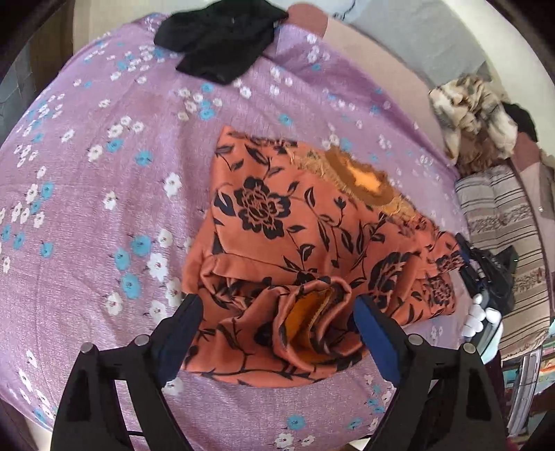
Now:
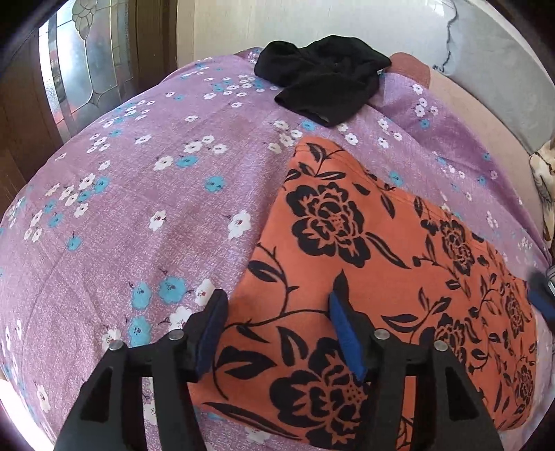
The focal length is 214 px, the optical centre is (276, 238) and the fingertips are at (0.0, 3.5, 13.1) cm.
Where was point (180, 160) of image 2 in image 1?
[108, 146]
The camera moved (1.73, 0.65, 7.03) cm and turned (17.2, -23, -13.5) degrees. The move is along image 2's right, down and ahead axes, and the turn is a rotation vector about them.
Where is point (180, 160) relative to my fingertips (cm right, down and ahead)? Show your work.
Same point in image 1: (108, 146)
Lens distortion: too large to triangulate
Depth ~ 21.2 cm
Right of the camera ~ -10.9 cm
Down from the camera ~ -8.8 cm
From the fingertips = (right, down, depth) - fingertips = (-10.9, -8.8, 21.2) - (0.0, 3.5, 13.1) = (-10.9, -12.3, 8.1) cm
Would the fingertips close on that exact spot? no
